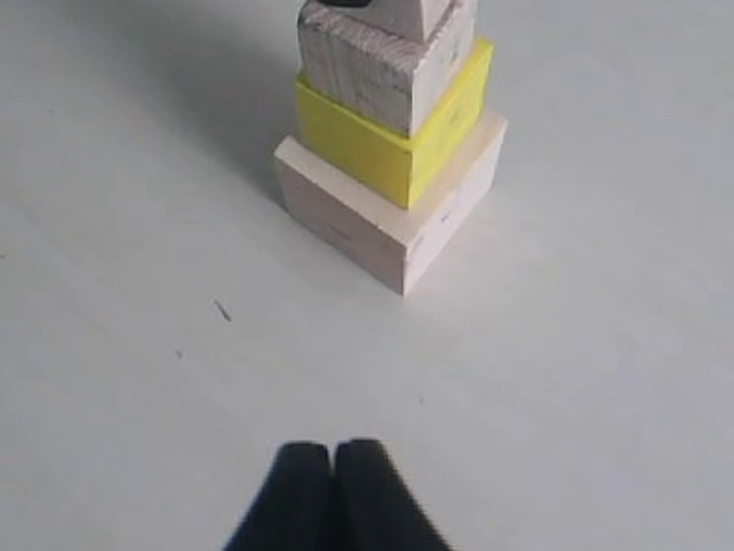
How far is the surface at column 183, row 465 to the surface at column 361, row 243?
=> My estimate is 146 millimetres.
What is the distance between the camera and the surface at column 398, row 293?
=> Looks like 490 millimetres.
Between the surface at column 108, row 67 and the surface at column 527, row 459, how far is it?
=> Estimated: 333 millimetres.
So how far away from us is the surface at column 30, row 267 in this picture?
=> Estimated at 504 millimetres.
